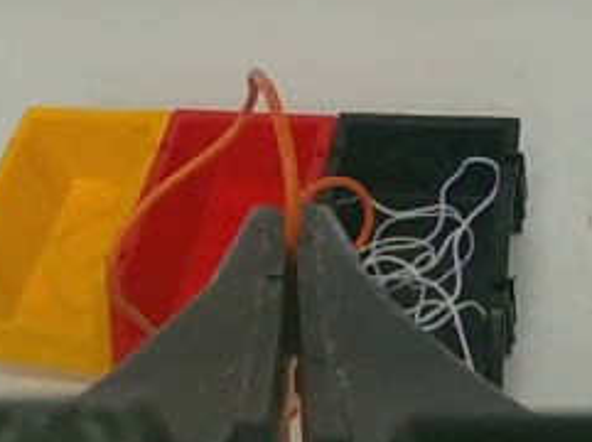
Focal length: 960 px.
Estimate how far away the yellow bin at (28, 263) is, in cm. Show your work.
Real size ≈ 18.2 cm
Edges: (18, 361), (76, 109)
Size in pixels = √((76 − 18)² + (361 − 109)²) = 259 px
Depth = focal length × real size ÷ size in pixels = 960 × 18.2 ÷ 259 = 67.5 cm
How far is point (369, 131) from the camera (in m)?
0.633
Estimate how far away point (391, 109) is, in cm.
73.9
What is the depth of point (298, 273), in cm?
11.4
